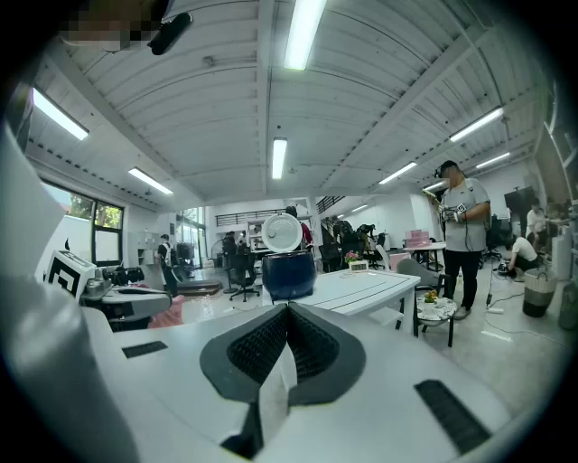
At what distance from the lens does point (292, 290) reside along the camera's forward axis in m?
0.593

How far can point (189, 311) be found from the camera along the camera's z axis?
2066 millimetres

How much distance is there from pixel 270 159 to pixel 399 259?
2.758 meters

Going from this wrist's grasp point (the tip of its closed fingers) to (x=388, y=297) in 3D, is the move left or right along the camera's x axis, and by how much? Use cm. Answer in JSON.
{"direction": "right", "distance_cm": 41.7}

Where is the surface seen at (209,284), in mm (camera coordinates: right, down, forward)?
(-2322, 1388, 3462)

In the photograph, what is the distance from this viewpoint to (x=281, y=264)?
0.608m

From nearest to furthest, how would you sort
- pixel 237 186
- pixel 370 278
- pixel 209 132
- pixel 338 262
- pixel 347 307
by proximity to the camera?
1. pixel 347 307
2. pixel 370 278
3. pixel 209 132
4. pixel 338 262
5. pixel 237 186

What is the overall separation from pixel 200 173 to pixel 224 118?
1592 millimetres

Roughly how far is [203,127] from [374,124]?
276.9cm

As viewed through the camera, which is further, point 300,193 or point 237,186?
point 300,193

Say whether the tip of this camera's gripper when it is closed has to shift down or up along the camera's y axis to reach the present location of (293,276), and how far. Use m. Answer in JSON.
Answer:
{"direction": "down", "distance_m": 0.129}

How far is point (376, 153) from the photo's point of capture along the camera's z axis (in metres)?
2.564

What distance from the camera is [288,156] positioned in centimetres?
264.1

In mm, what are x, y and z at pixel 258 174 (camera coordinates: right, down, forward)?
(-763, -1516, 3119)

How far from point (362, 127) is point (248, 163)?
231.4cm

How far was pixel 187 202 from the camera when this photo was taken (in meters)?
3.663

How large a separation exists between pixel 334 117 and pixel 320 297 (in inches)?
96.05

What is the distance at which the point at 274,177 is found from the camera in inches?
109.48

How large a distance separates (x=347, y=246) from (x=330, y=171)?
2153 millimetres

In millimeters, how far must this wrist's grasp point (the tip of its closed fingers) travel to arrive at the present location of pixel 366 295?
572

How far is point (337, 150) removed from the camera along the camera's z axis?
2.534 m

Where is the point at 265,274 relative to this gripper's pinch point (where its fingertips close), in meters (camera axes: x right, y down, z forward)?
(-0.116, 0.137, 0.549)

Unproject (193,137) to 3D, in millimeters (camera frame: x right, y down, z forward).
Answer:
(-1516, -1562, 1598)

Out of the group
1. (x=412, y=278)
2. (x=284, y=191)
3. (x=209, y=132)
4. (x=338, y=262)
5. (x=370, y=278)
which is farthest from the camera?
(x=284, y=191)

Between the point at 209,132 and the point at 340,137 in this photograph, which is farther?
the point at 340,137

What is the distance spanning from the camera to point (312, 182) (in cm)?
398.5

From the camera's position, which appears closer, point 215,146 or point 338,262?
point 215,146
